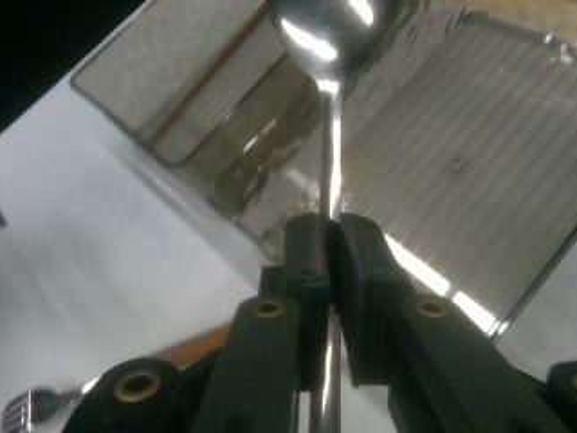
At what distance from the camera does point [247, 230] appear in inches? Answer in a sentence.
The camera is 11.4 in from point [247, 230].
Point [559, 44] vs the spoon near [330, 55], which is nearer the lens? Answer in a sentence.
The spoon near [330, 55] sits closer.
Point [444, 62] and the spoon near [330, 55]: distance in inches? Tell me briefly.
10.0 in
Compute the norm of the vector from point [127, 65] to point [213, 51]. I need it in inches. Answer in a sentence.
My estimate is 3.5 in.
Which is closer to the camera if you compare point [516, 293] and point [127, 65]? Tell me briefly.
Point [516, 293], by the look of it.
